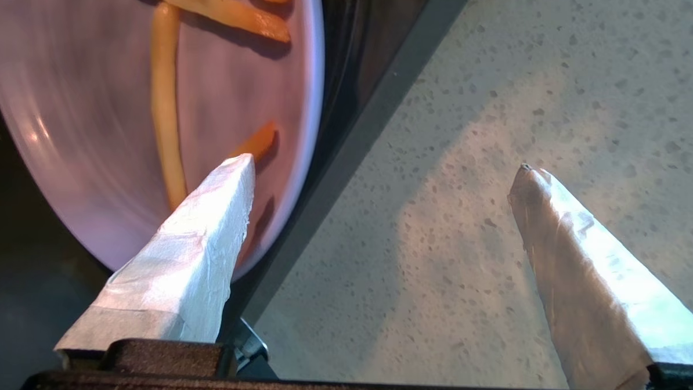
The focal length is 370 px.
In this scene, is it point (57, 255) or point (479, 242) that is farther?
point (57, 255)

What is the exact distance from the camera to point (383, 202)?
0.641ft

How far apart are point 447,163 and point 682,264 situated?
93mm

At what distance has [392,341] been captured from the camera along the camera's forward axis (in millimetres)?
219

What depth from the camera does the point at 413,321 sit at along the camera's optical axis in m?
0.208

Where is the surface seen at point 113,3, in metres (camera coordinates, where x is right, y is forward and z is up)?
(-0.107, 0.171, 0.088)

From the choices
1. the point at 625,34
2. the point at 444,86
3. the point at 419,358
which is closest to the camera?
the point at 625,34

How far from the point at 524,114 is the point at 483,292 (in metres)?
0.087

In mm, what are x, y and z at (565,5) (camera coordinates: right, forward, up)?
(78, 132, 68)

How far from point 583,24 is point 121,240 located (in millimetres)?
222

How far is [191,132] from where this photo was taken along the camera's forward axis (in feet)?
0.582

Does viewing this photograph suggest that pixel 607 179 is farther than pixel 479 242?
No

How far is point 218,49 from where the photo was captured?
16.1 cm

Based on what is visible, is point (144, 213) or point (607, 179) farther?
point (144, 213)

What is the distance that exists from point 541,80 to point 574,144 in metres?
0.028

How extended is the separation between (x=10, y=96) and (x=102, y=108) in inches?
1.68

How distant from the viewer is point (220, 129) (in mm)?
168

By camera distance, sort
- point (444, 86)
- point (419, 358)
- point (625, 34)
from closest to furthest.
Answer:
point (625, 34), point (444, 86), point (419, 358)

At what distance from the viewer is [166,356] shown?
60 millimetres

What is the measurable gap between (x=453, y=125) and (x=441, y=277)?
0.254ft

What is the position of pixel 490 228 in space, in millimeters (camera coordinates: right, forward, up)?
(66, 172, -16)

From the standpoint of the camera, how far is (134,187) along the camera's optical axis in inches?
7.69

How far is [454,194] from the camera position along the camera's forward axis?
175 mm
